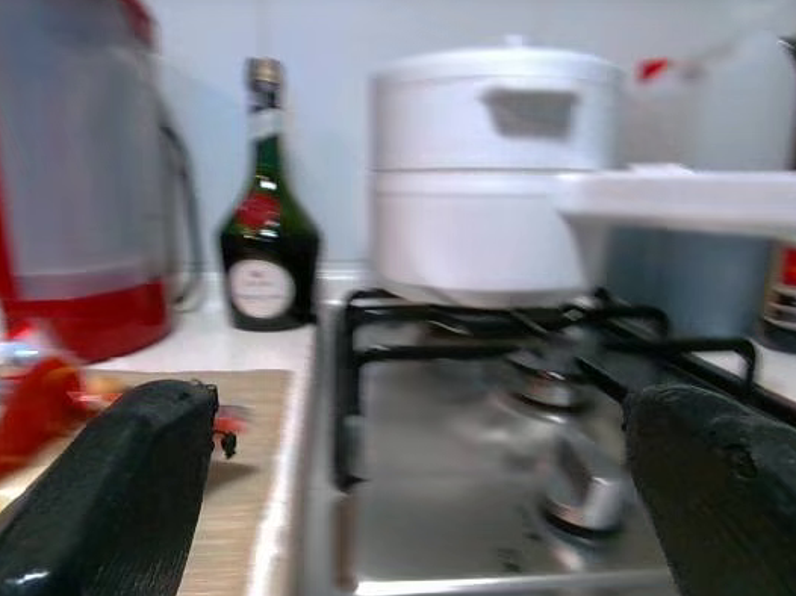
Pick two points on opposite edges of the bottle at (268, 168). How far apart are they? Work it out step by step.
Physical span ≈ 24.1 cm
Edge pixels: (268, 59), (268, 330)
Apparent span = 330 - 59 = 271 px
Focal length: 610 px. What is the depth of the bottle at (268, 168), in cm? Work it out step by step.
Distance = focal length × physical span / apparent span = 610 × 24.1 / 271 = 54.2 cm
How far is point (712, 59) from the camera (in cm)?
51.5
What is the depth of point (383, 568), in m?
0.198
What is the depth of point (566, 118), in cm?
40.5
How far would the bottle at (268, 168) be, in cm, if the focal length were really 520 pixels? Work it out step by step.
Distance = focal length × physical span / apparent span = 520 × 24.1 / 271 = 46.2 cm
